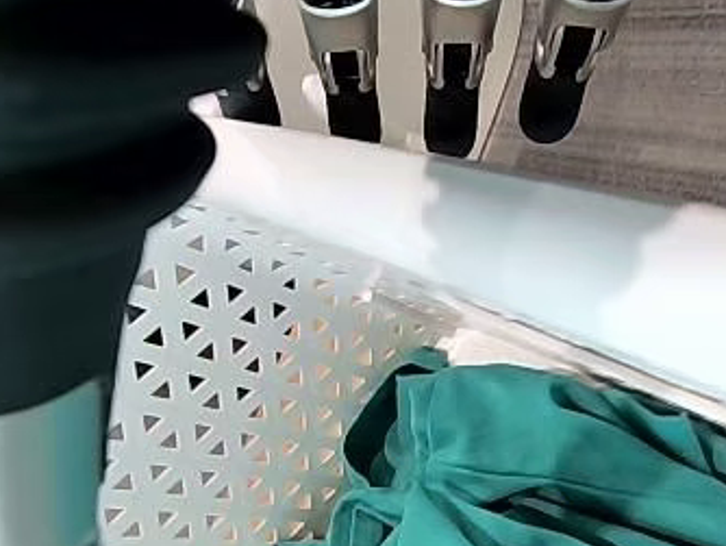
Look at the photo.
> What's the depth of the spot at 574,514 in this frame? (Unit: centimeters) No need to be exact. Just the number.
17
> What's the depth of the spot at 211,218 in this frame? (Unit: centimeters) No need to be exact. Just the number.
20
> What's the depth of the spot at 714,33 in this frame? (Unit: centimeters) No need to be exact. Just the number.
65
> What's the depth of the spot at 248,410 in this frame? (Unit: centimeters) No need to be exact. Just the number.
22
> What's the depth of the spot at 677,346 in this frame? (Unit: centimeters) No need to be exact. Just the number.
8
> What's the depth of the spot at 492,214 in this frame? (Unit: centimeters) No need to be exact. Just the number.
10
